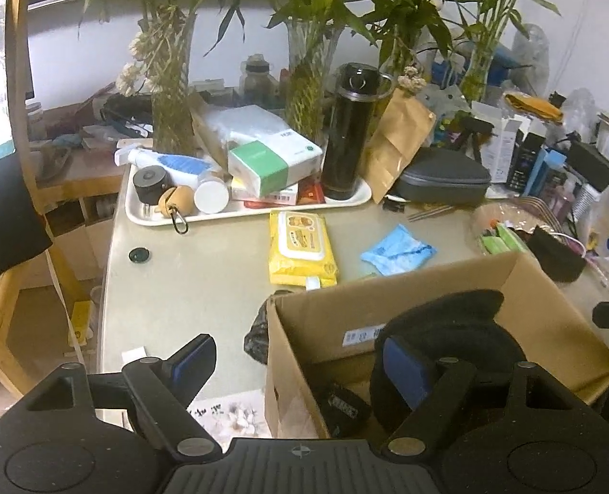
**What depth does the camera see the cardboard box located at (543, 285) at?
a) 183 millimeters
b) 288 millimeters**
b) 288 millimeters

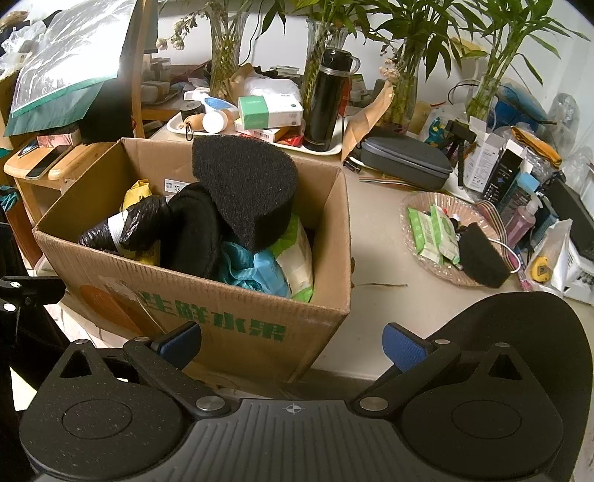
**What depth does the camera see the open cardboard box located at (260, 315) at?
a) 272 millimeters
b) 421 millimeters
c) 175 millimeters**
c) 175 millimeters

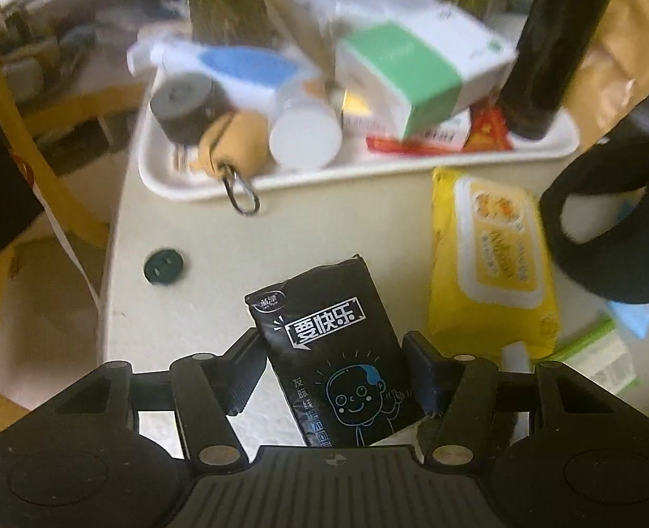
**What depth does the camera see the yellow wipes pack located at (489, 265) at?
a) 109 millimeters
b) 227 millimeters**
b) 227 millimeters

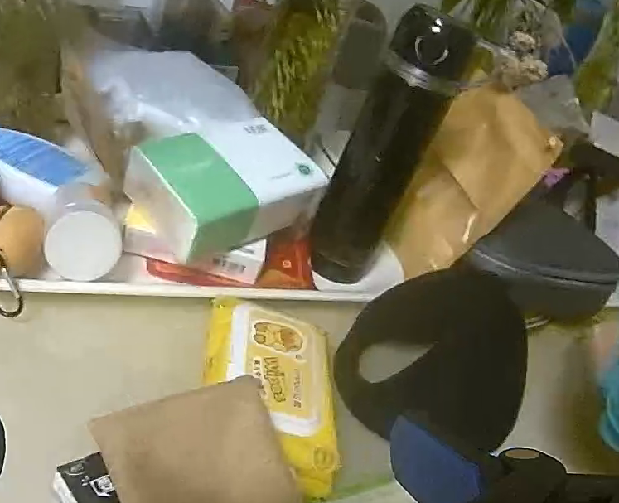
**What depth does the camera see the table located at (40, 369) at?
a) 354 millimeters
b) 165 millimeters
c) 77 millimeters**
a) 354 millimeters

